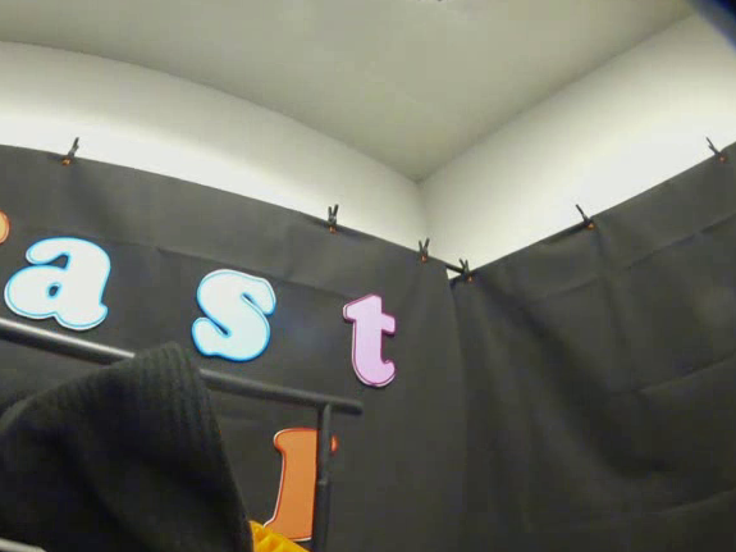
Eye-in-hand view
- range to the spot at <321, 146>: 2.27 meters.
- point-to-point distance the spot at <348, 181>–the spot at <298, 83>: 0.68 meters.
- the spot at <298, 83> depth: 2.03 meters.
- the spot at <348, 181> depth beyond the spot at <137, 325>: 1.47 meters.
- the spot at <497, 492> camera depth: 1.15 meters.
